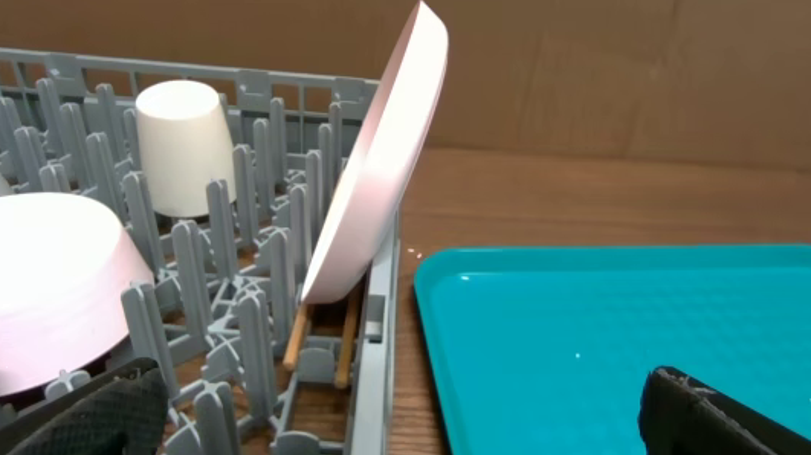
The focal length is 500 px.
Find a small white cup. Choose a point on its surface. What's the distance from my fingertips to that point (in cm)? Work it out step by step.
Where the fingertips would meet: at (401, 386), depth ≈ 9.5 cm
Small white cup: at (185, 141), depth ≈ 34.9 cm
Ahead = object depth - fingertip depth = 34.9 - 9.5 = 25.4 cm
Right of the fingertips ≈ -15.5 cm
Down from the fingertips ≈ -8.3 cm
Straight-line distance = sqrt(ahead^2 + right^2 + down^2) = sqrt(25.4^2 + (-15.5)^2 + (-8.3)^2) = 30.9 cm
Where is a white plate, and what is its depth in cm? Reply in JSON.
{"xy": [381, 164], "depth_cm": 21.3}
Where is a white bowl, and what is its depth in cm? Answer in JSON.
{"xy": [8, 286], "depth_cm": 20.9}
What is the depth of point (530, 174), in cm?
57.6
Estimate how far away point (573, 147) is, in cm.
63.3
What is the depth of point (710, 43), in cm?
56.6
